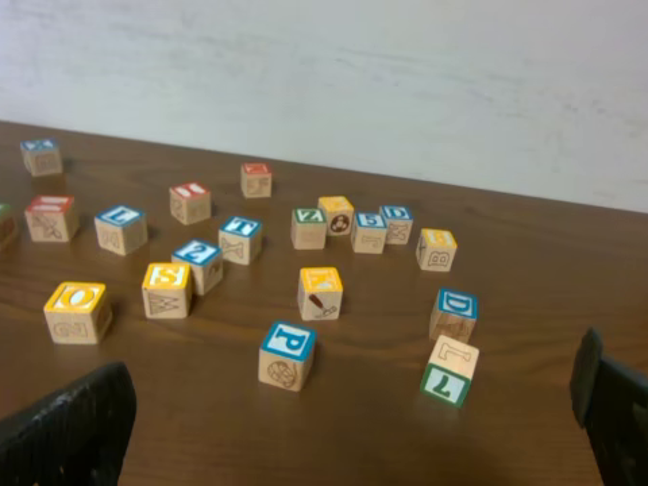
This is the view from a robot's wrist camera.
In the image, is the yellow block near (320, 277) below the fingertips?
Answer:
nope
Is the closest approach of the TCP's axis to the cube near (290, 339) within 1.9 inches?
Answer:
nope
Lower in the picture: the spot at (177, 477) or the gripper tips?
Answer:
the spot at (177, 477)
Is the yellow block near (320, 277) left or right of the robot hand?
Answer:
left
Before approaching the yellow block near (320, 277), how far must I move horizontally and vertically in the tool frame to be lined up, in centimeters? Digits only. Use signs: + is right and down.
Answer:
-2.5, 9.7
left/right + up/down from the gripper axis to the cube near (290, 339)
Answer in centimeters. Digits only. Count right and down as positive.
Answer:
-4.0, 10.7
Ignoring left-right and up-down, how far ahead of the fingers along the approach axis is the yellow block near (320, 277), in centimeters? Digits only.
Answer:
22.9
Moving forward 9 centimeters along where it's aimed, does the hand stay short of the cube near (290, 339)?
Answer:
yep
